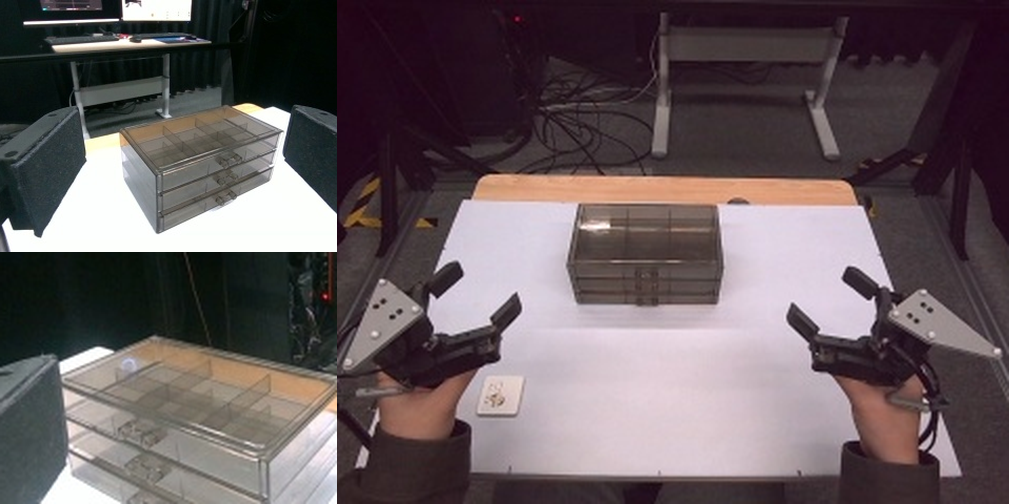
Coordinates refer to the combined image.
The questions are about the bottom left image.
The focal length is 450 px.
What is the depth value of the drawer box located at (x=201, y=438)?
31.3 cm.

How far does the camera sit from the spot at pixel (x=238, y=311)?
172.5 cm.

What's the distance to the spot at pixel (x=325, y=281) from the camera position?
211.7 cm.

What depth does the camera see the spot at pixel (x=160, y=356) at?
48.7 cm.

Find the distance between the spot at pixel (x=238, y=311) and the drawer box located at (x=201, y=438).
146.7 cm.

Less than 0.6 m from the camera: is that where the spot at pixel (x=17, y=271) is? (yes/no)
No.

